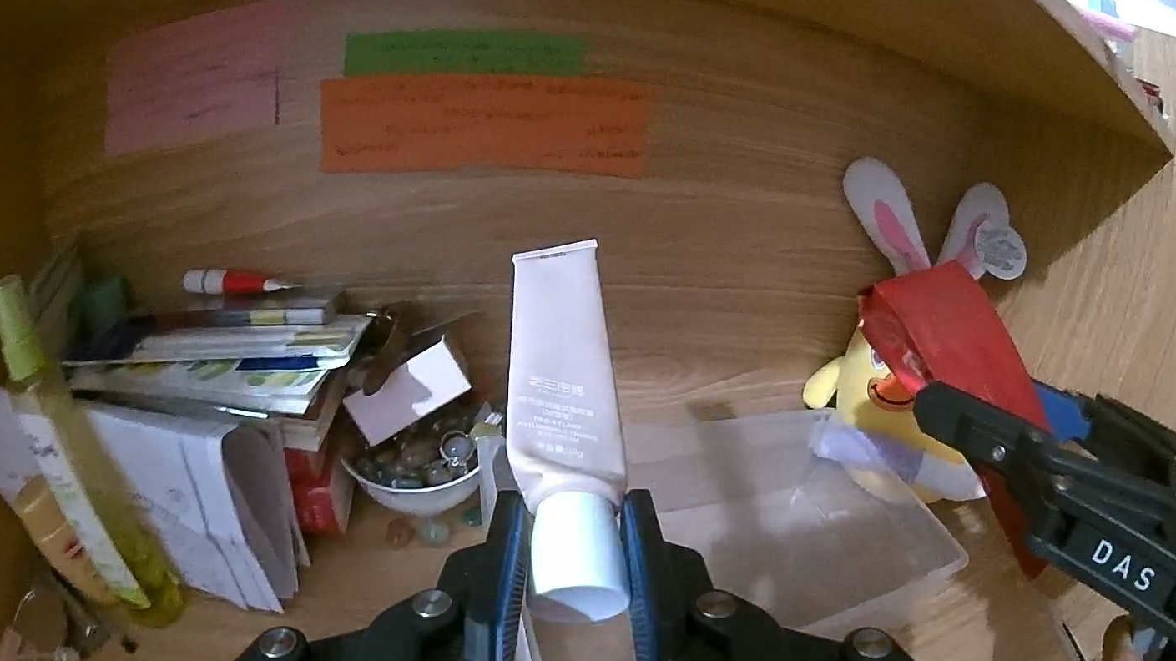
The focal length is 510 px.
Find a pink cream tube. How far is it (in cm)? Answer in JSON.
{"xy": [565, 435], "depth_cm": 12.7}
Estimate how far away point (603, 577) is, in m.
0.095
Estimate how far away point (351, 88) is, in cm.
25.3
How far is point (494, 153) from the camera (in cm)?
29.6
